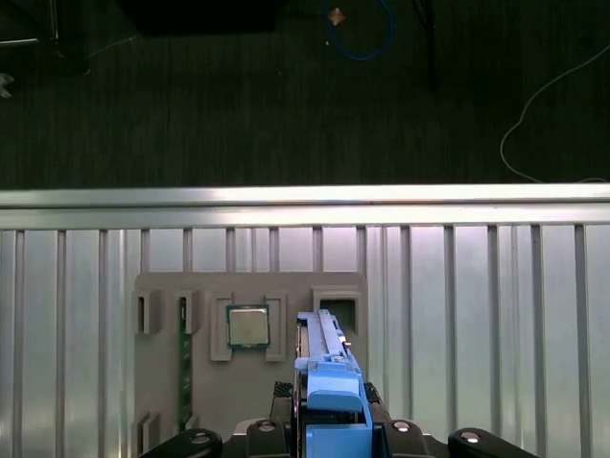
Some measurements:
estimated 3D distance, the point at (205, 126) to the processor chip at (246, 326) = 98.4 cm
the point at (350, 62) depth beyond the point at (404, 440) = 107.6 cm
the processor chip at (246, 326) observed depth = 32.1 cm
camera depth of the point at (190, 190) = 34.6 cm
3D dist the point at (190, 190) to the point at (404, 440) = 29.3 cm
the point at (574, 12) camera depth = 117.9 cm
